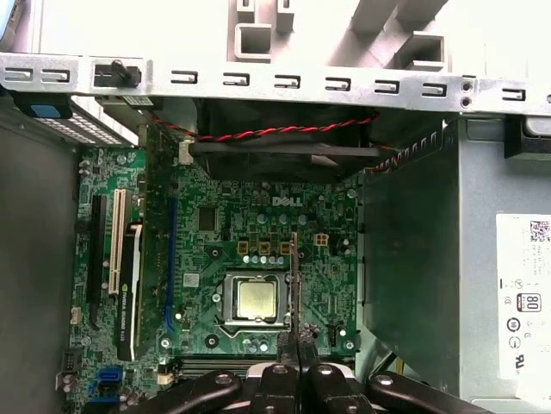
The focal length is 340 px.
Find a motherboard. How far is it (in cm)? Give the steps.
Pixel: (182, 254)
Opposite edges: (75, 271), (356, 275)
Span in pixels = √((356 - 75)² + (275 - 271)²) = 281 px
Physical span ≈ 24.3 cm
Distance = focal length × physical span / span in pixels = 340 × 24.3 / 281 = 29.4 cm
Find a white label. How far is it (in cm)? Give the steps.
Pixel: (523, 233)
Opposite edges: (523, 215), (523, 377)
Span in pixels = 377 - 215 = 162 px
Physical span ≈ 7.7 cm
Distance = focal length × physical span / span in pixels = 340 × 7.7 / 162 = 16.2 cm
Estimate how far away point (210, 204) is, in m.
0.297
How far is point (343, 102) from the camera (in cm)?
14.8
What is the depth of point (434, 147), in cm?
18.8
